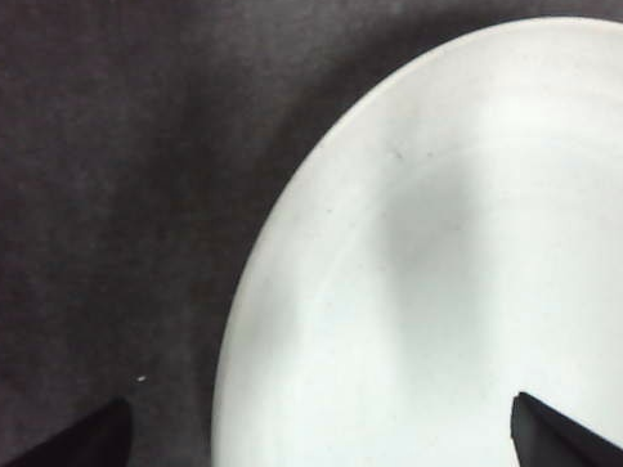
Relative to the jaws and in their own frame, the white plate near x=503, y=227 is 5.3 centimeters right, 2.3 centimeters up and 6.3 centimeters forward.
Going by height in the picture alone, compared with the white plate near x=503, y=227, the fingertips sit lower.
